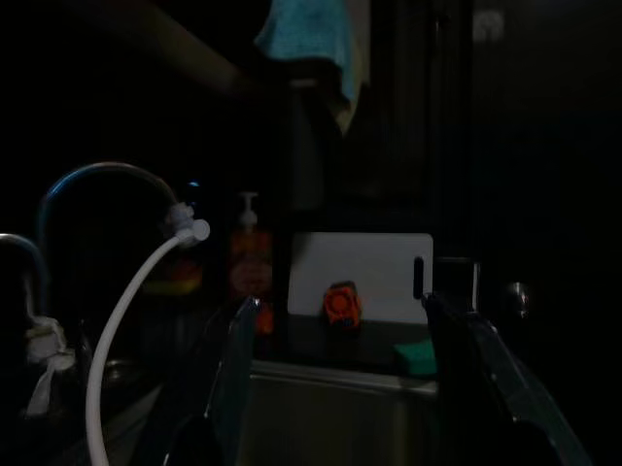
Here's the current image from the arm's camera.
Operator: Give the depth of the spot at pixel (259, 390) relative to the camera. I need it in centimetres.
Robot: The depth is 60.1 cm.
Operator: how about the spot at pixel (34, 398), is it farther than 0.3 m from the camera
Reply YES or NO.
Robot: YES
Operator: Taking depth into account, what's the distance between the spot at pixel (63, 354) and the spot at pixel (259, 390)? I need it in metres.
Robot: Just about 0.304 m.
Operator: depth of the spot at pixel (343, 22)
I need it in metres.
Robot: Somewhere near 0.560 m.
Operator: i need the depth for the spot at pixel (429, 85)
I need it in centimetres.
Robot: Estimated at 76.6 cm.
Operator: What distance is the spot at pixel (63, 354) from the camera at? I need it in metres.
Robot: 0.372 m.
